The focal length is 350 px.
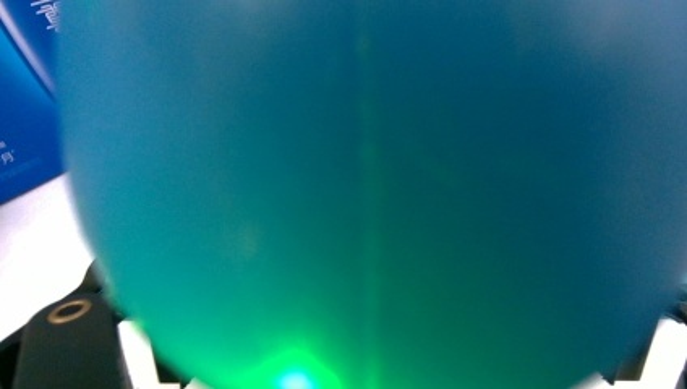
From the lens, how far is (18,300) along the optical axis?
0.192 metres

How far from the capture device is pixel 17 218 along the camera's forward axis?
24.0 centimetres

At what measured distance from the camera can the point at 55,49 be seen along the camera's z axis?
23.7 cm

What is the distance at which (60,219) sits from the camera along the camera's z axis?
23.4cm

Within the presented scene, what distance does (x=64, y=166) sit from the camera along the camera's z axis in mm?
270

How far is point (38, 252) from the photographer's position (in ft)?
0.710

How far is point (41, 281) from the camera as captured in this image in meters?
0.200

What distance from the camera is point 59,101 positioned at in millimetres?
251

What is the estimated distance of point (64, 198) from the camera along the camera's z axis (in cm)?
25.0
